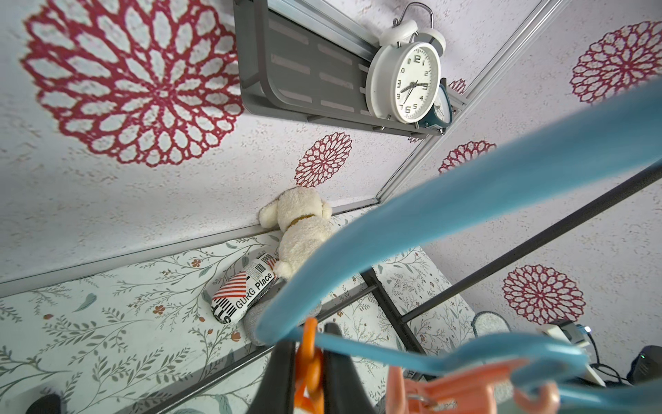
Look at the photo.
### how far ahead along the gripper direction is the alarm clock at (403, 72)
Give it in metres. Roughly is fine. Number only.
0.33

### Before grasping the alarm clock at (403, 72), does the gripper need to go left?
No

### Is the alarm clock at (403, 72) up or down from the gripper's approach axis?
up

